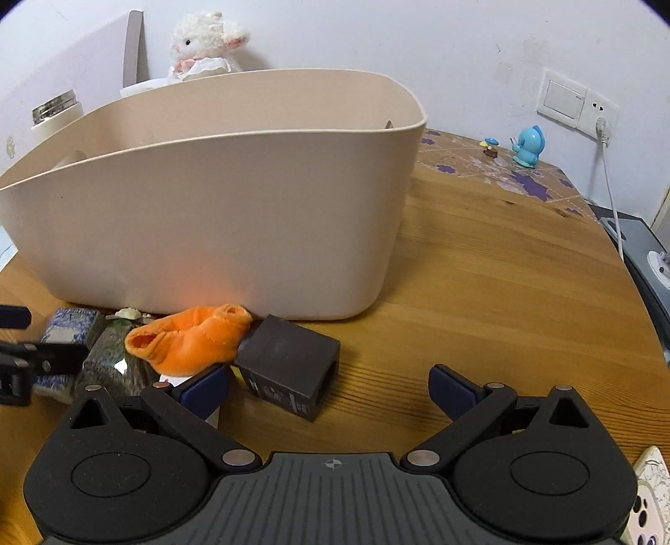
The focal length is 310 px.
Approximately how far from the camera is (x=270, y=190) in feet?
0.344

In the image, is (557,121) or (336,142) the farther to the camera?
(557,121)

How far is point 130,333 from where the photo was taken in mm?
127

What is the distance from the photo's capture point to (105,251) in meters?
0.125

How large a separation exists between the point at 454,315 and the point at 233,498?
17.4 cm

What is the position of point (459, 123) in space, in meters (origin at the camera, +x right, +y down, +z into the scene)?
(0.208, -0.285, 0.439)

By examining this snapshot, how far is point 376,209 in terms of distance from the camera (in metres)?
0.120

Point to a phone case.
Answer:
(648, 503)

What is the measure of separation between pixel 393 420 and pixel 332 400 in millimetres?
32

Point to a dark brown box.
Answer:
(289, 364)

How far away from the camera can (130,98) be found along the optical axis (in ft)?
0.714

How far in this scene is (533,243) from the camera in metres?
0.250

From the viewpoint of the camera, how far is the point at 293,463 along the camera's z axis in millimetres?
56

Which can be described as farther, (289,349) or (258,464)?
(289,349)

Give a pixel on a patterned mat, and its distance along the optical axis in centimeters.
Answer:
(502, 175), 35.0 centimeters

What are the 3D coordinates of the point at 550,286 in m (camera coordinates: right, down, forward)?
(0.175, -0.006, 0.211)

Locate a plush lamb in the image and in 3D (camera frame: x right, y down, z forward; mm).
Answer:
[204,46], at (-200, -378, 337)

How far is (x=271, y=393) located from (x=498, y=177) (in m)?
0.372

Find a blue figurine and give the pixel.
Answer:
(528, 146)

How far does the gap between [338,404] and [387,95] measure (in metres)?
0.209

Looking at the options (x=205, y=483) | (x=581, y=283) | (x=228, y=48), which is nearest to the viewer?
(x=205, y=483)

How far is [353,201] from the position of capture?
0.112m
